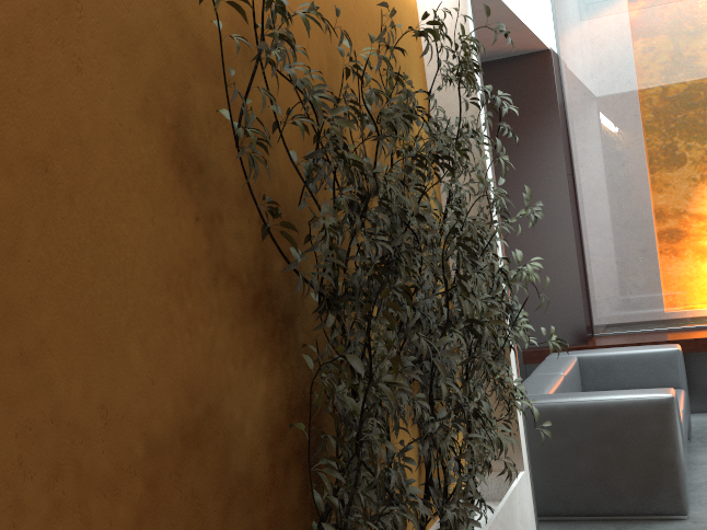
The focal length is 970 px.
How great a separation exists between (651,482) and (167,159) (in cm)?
373

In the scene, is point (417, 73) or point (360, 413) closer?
point (360, 413)

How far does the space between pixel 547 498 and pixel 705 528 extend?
2.63 feet

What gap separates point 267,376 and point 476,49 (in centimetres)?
240

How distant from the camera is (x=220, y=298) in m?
2.58

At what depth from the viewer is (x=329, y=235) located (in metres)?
2.49

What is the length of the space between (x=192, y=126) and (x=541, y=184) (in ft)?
19.1

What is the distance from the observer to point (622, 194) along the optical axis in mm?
8277

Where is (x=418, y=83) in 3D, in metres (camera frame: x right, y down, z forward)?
(0.32, -0.90, 4.85)

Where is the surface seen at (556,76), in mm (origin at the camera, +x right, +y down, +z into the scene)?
(1653, -1543, 8064)

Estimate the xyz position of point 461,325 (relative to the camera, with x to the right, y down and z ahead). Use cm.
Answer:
(33, 18, 298)

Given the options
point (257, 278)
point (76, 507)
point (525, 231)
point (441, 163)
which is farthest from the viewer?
point (525, 231)

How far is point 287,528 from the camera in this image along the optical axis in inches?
111

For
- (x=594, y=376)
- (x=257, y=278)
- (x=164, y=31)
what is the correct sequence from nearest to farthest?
1. (x=164, y=31)
2. (x=257, y=278)
3. (x=594, y=376)

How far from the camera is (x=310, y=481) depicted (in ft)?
8.01

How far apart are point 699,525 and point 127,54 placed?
13.3 ft

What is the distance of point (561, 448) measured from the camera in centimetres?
534

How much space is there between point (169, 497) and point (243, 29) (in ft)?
4.72

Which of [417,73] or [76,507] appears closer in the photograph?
[76,507]

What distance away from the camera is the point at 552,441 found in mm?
5360

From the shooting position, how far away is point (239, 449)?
8.50ft

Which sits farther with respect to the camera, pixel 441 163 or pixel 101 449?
pixel 441 163

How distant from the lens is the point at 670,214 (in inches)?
321
